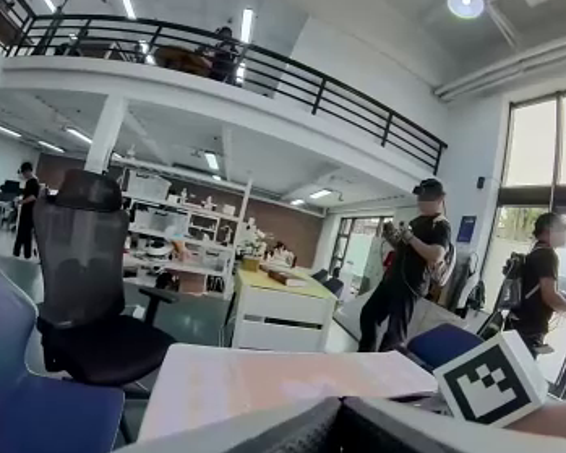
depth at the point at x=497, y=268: 2.74 meters
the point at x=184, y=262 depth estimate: 3.55 meters
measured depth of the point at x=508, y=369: 0.11 meters
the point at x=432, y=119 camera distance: 4.21 meters
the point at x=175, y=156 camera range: 6.25 meters
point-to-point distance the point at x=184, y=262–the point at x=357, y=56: 4.48 meters
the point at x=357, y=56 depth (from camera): 4.03 meters
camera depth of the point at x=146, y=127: 4.55 meters
